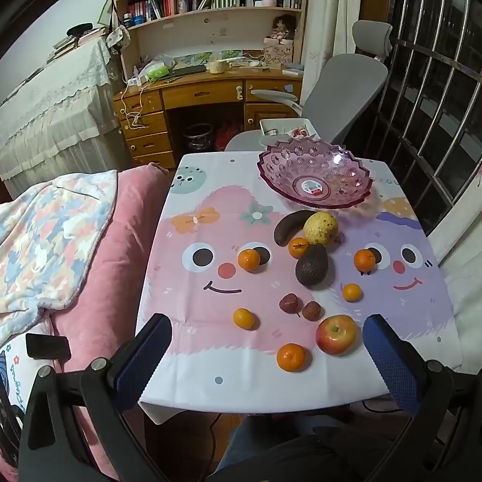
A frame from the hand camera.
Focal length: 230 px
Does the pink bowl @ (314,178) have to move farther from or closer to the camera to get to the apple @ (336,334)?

Closer.

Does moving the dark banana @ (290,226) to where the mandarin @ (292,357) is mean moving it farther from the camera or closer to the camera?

Closer.

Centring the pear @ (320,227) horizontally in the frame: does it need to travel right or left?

Left.

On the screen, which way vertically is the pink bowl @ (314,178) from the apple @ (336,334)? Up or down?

Up.

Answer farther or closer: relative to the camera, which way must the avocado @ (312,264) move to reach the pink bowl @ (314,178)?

Farther.

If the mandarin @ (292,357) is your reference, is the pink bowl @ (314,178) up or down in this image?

Up.

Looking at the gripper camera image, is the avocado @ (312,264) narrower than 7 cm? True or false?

True.

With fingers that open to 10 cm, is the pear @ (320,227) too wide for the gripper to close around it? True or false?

False.

